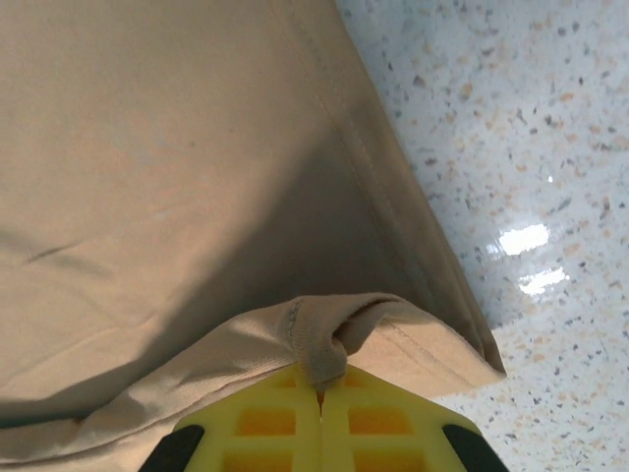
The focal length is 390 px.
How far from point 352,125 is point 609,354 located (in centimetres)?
12.9

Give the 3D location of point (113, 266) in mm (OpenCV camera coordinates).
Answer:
(-78, 10, 148)

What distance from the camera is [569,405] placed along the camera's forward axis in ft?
0.510

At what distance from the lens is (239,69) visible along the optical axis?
0.366 feet

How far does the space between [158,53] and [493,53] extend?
9.7 centimetres

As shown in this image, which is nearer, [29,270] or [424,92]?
[424,92]

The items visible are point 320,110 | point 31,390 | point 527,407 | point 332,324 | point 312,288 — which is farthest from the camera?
point 31,390

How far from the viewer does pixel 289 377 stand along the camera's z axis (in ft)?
0.268

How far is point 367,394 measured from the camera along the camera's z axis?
73 mm

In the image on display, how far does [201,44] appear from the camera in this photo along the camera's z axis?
0.364 feet

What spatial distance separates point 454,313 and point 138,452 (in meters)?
0.159

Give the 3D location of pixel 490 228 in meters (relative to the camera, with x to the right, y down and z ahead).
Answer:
(0.059, -0.004, 0.128)

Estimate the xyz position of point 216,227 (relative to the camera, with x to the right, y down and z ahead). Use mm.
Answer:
(-34, -4, 133)

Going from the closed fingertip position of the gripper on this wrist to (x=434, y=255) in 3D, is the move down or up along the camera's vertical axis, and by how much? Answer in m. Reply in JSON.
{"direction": "up", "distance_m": 0.030}

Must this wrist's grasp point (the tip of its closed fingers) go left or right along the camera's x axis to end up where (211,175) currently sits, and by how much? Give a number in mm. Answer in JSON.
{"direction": "left", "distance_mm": 36}

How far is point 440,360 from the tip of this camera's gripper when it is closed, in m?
0.054

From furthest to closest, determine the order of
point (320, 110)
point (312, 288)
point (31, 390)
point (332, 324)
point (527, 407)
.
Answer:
point (31, 390) → point (527, 407) → point (312, 288) → point (320, 110) → point (332, 324)

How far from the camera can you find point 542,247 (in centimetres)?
12.9

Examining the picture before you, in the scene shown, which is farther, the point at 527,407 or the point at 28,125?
the point at 527,407

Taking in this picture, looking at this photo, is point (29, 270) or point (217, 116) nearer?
point (217, 116)

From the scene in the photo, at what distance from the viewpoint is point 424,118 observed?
0.382ft

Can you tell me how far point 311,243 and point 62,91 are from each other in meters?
0.094

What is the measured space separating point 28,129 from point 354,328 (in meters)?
0.128

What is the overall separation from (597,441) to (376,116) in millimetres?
166

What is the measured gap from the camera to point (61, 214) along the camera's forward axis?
0.143m

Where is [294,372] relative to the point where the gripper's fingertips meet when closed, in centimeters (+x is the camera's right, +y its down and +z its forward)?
(-0.6, -0.6, -0.9)

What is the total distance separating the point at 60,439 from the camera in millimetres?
186
